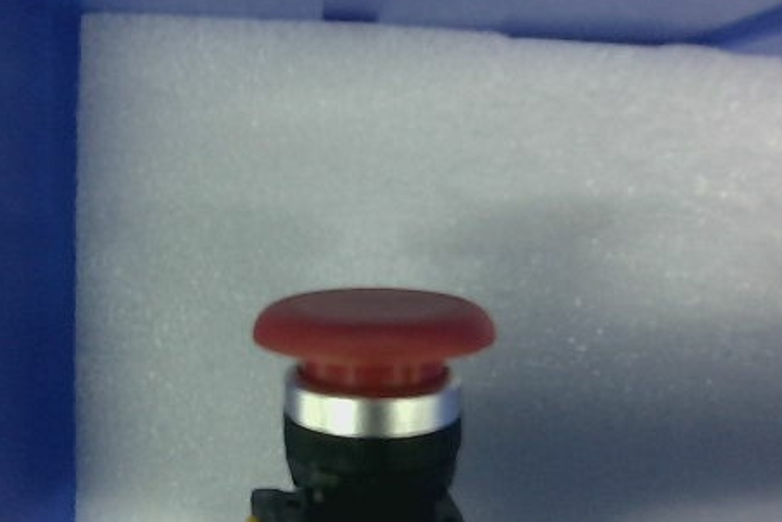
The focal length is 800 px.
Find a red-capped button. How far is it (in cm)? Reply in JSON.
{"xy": [359, 341], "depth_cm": 12.3}
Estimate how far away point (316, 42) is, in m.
0.169
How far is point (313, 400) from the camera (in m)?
0.129
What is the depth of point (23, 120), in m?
0.160
